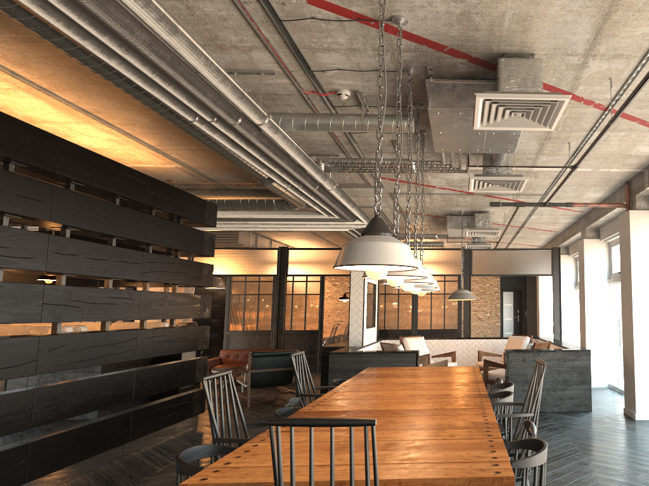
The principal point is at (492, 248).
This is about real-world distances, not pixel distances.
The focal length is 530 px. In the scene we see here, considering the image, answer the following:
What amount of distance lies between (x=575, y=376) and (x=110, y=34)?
6185mm

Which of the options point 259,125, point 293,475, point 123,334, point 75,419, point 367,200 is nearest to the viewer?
point 293,475

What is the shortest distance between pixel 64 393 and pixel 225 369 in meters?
5.41

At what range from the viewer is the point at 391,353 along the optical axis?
7.10m

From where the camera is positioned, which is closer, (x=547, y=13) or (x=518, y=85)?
(x=547, y=13)

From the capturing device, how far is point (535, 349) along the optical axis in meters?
7.35

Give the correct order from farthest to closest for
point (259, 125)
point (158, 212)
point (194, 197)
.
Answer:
point (194, 197)
point (158, 212)
point (259, 125)

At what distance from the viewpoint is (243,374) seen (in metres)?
9.02

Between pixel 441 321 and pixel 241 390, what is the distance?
4.54 metres

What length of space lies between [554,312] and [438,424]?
8900 mm

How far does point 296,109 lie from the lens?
452 centimetres

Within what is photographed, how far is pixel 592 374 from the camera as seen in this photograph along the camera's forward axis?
9.40 meters

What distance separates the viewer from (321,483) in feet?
5.98

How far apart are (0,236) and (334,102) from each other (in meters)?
2.47

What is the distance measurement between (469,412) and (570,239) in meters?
8.52

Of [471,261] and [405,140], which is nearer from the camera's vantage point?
[405,140]

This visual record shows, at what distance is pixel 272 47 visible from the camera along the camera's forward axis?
3.45 meters

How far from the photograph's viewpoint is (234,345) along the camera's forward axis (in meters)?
12.0

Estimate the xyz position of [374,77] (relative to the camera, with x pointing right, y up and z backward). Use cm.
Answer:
(-88, 127, -392)

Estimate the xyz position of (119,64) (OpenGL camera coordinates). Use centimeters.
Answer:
(-205, 102, -290)

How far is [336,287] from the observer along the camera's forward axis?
15967mm

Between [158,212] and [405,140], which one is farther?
[158,212]

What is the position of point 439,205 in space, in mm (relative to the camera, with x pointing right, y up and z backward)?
(-863, 710, -8695)
